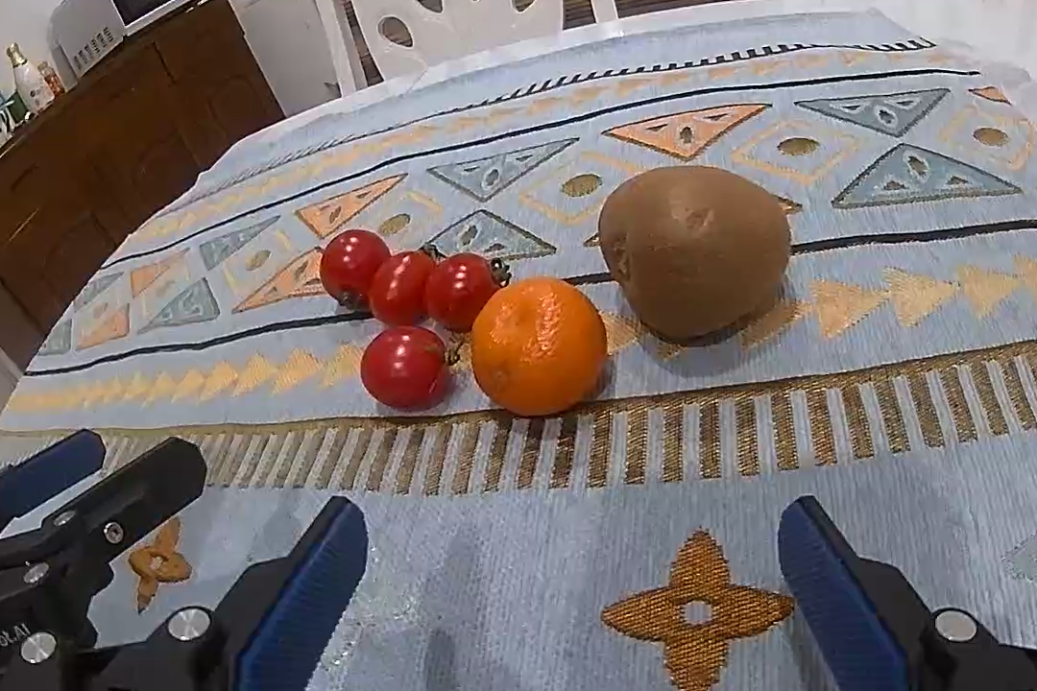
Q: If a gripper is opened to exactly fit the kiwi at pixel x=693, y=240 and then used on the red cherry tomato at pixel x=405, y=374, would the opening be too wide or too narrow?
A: too wide
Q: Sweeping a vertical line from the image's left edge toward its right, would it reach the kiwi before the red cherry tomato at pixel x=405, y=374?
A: no
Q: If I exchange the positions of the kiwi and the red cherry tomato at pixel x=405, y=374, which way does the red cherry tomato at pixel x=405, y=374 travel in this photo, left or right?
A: right
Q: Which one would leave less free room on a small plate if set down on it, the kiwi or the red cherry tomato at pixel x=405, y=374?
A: the kiwi
